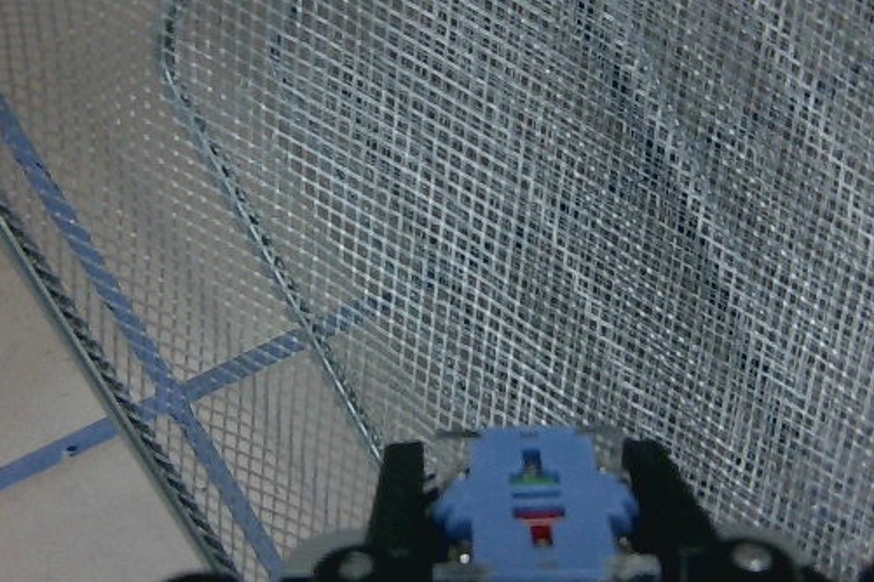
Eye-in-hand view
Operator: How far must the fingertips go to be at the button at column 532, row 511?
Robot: 2.9 cm.
